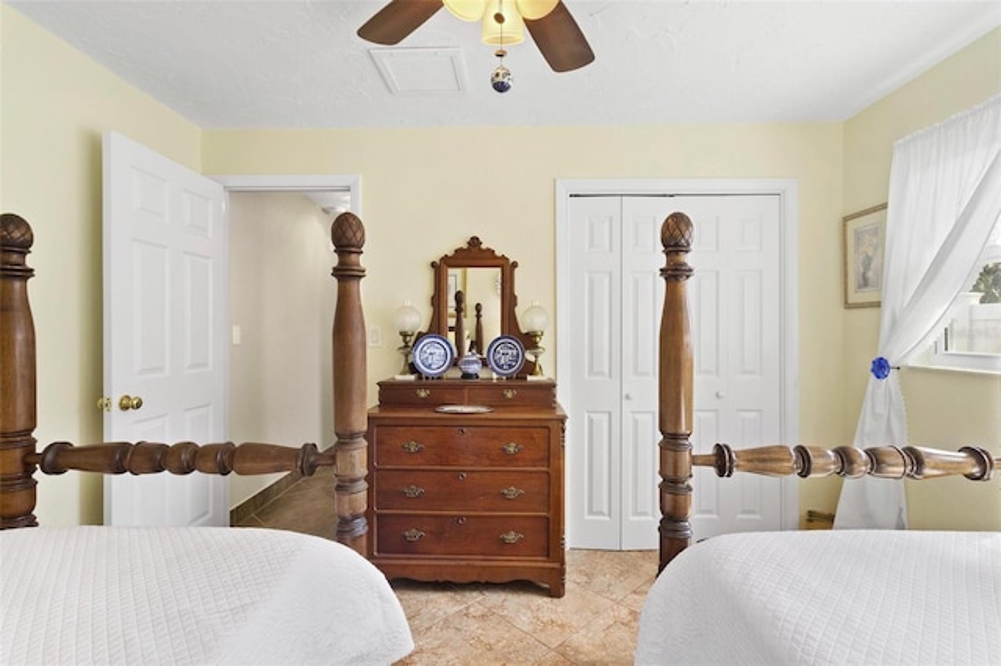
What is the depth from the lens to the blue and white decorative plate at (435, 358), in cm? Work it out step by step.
Edge pixels: (432, 333), (432, 378)
True size parallel to the image plane ≈ 25.3 cm
Size in the image = 378 - 333 = 45 px
Focal length ≈ 460 px
Depth = focal length × true size / size in the image = 460 × 25.3 / 45 = 258.6 cm
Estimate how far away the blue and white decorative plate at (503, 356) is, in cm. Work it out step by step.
Edge pixels: (505, 335), (505, 377)
True size parallel to the image plane ≈ 23.8 cm
Size in the image = 377 - 335 = 42 px
Depth = focal length × true size / size in the image = 460 × 23.8 / 42 = 260.7 cm
